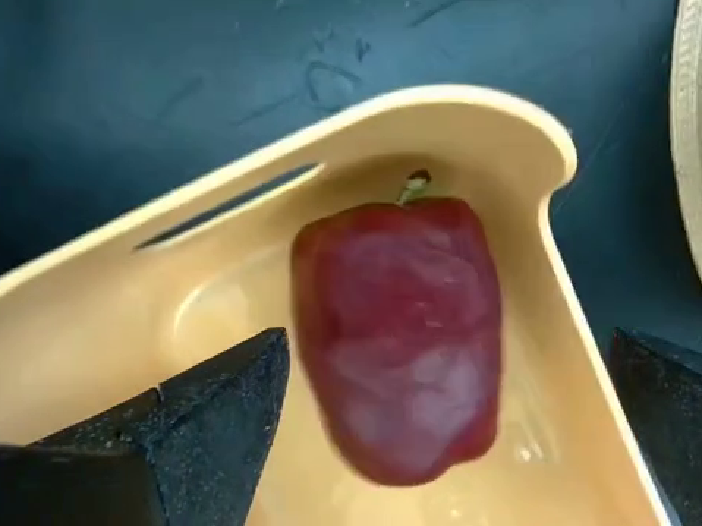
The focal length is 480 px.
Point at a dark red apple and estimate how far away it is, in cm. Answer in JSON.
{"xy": [400, 336], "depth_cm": 12.3}
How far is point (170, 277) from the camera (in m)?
0.159
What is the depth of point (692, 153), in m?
0.176
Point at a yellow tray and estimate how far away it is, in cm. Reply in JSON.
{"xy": [550, 293], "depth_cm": 13.6}
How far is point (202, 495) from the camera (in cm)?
7.0
